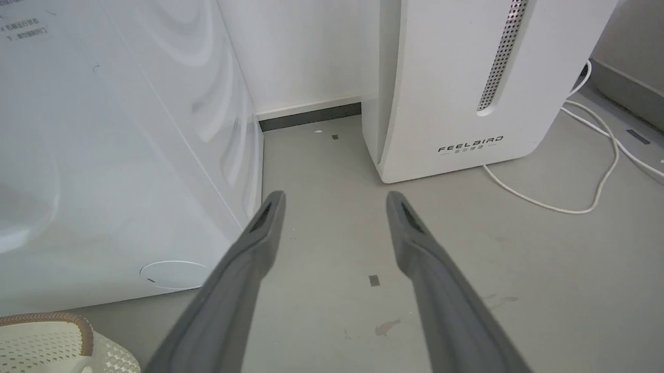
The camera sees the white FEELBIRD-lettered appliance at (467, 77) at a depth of 0.42 m.
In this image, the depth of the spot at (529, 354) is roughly 0.37 m.
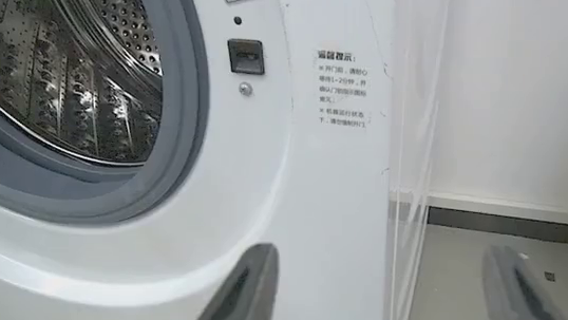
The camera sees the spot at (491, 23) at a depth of 0.76 m.
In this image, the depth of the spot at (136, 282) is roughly 0.51 m.
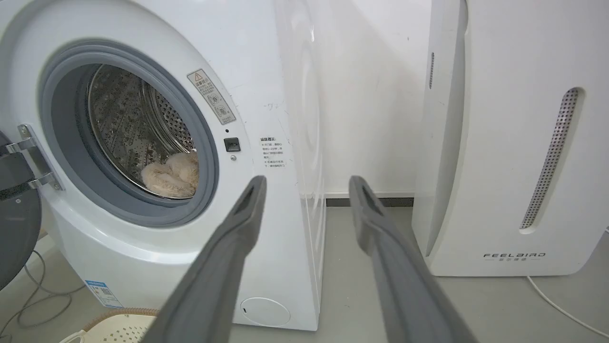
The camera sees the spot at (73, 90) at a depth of 0.41 m.
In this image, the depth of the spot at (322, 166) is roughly 0.83 m.
